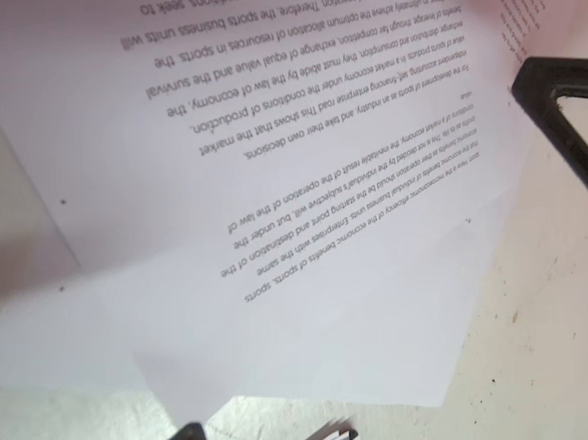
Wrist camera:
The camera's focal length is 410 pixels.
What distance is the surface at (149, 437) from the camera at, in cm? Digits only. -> 15.1
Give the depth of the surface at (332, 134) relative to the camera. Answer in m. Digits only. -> 0.167
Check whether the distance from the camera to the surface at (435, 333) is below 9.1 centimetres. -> No.
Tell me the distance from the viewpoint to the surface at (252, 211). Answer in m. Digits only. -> 0.155
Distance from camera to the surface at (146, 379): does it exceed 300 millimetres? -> No.
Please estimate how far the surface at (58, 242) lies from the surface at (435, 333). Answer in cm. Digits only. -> 17.4
